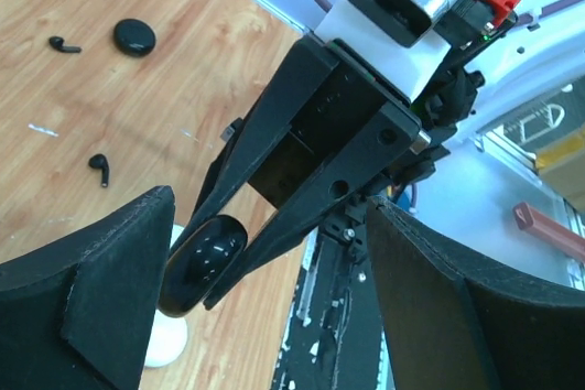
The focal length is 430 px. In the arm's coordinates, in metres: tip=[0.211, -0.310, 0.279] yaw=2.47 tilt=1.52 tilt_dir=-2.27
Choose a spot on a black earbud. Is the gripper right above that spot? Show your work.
Black earbud: at (98, 162)
Spot straight below the gripper: (222, 239)
Gap right in the picture ~ -0.050 m
Gap up in the picture ~ 0.149 m
Picture right, in the arm's axes = (cos(yaw), sin(yaw)) = (cos(2.47), sin(2.47)) = (-0.783, 0.622)
Picture up, in the arm's axes = (-sin(yaw), cos(yaw)) = (-0.622, -0.783)
Move = gap right * picture right + gap up * picture up = -0.050 * (-0.783, 0.622) + 0.149 * (-0.622, -0.783) = (-0.054, -0.148) m
Goal = tip + move = (0.211, -0.310) + (-0.054, -0.148) = (0.157, -0.458) m
Length of the move = sqrt((-0.054)**2 + (-0.148)**2) = 0.158 m
Lined up (within 0.02 m)? 0.158 >= 0.02, so no
